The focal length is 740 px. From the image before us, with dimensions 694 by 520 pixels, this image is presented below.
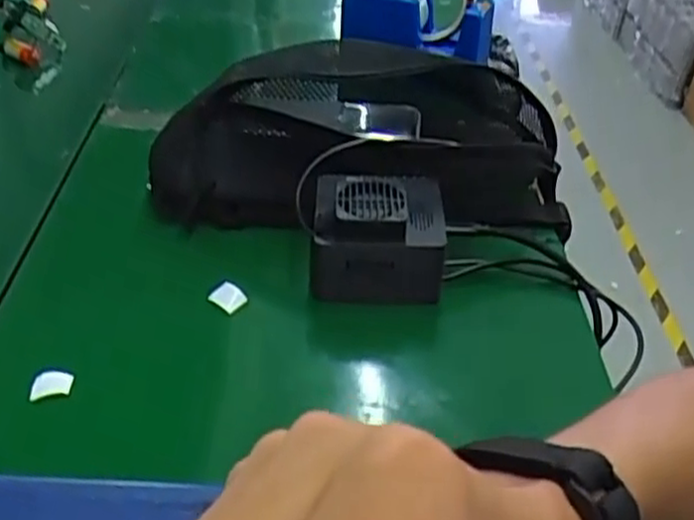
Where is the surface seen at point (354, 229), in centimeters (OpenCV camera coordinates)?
(0.5, -1.7, 41.6)

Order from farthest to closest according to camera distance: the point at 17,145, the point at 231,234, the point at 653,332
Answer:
the point at 653,332 → the point at 17,145 → the point at 231,234

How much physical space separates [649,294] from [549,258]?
1.345 meters

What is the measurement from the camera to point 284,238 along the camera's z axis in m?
0.510

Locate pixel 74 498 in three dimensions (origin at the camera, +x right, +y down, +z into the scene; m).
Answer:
(-0.110, 0.097, 0.307)

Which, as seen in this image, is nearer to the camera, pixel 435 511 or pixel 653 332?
pixel 435 511

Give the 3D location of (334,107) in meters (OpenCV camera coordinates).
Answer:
(-0.009, -0.108, 0.530)

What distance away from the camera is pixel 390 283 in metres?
0.427

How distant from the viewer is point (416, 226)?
43.3 cm

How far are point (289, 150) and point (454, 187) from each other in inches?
4.43

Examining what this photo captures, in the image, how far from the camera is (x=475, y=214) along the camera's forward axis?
1.719 ft

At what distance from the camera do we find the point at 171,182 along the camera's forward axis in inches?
18.80

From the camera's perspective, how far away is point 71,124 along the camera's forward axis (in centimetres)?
62.2

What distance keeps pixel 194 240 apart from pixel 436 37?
0.326m

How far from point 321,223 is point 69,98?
1.154ft

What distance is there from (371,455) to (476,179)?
37.6 centimetres

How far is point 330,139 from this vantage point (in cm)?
45.6

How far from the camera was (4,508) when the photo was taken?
12.00 inches

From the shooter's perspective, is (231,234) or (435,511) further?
(231,234)

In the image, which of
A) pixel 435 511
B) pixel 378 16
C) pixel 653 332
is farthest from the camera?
pixel 653 332

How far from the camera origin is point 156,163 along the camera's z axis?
0.479 meters

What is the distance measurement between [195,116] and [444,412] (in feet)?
0.803
